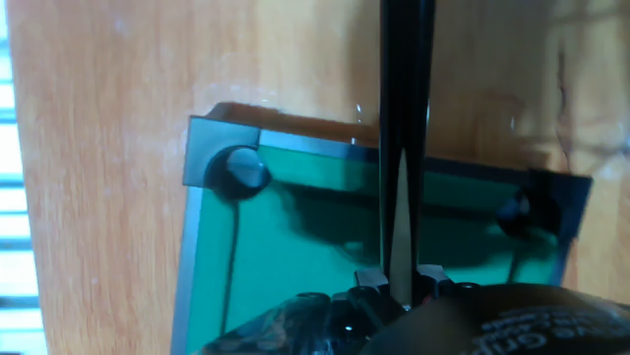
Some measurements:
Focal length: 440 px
From the camera, how far is the spot at pixel (184, 290)? Approximately 28.1 cm.
From this vantage point, how far off is the spot at pixel (265, 287)? Approximately 29.7 cm.
So how far away from us is the spot at pixel (219, 35) in this picture? It's about 29.4 cm away.
Find the depth of the spot at pixel (280, 160). The spot at pixel (280, 160) sits about 27.5 cm away.
